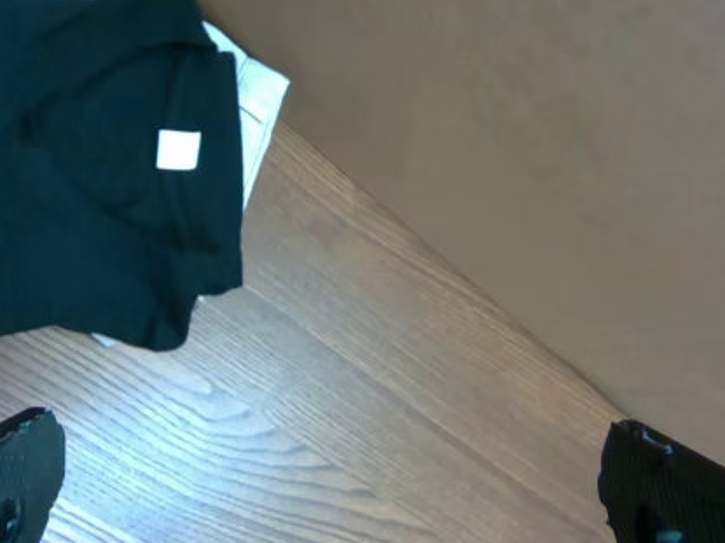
how much left or right till im lined up with the black garment at (51, 233) Left: 6.9 inches
In the direction the gripper is pointing, how far off is the black garment at (51, 233)? 9.7 inches
